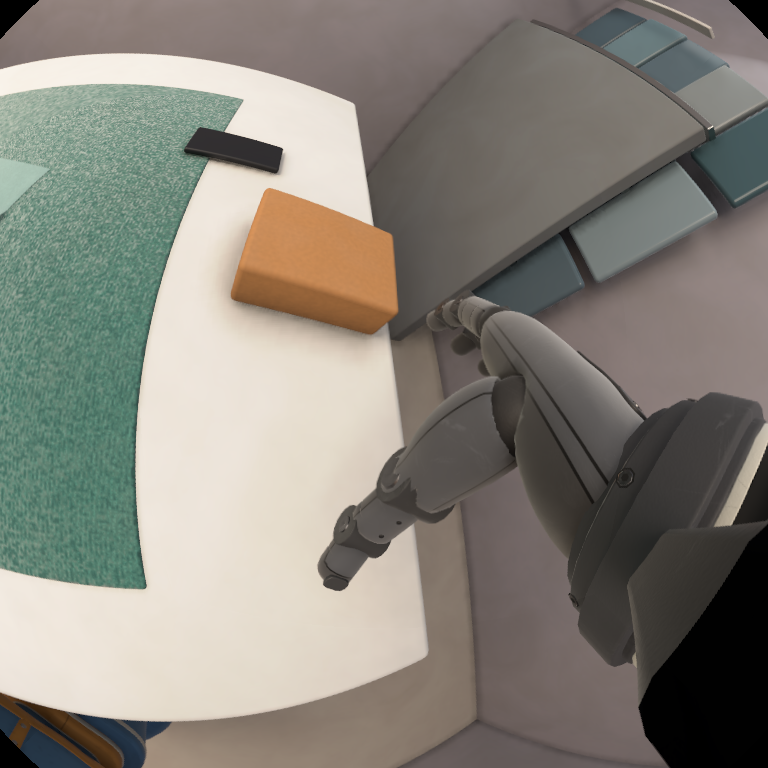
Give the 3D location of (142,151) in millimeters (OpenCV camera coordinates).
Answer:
(-311, -300, 232)

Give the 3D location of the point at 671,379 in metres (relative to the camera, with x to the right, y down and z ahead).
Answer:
(0.848, -0.013, 0.640)

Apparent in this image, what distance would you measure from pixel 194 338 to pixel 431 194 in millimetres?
1313

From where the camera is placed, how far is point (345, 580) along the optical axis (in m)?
0.11

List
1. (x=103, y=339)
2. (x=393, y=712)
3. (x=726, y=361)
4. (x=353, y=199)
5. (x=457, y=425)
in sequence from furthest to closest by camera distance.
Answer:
(x=393, y=712)
(x=726, y=361)
(x=353, y=199)
(x=103, y=339)
(x=457, y=425)

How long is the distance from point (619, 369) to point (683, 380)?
0.739 feet

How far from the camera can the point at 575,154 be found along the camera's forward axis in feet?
2.07

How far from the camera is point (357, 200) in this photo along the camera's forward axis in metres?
0.42

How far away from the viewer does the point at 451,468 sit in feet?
0.29

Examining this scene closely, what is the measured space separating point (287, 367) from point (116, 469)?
0.18m

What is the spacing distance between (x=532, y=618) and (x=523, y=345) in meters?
1.36

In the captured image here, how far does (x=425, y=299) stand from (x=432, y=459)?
117.7 centimetres

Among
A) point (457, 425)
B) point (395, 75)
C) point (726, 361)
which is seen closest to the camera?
point (457, 425)

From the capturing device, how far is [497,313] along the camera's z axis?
0.398 feet

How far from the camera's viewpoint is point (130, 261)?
0.684ft

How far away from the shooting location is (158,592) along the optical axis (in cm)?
15.2

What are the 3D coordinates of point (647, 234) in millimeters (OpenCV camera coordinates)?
(720, -409, 563)

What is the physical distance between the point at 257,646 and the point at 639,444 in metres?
0.28

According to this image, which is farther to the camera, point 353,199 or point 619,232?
point 619,232

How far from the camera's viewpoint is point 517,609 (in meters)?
0.96

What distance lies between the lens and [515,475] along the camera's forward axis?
1.10 m

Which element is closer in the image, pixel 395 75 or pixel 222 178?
pixel 222 178

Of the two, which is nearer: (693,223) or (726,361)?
(693,223)
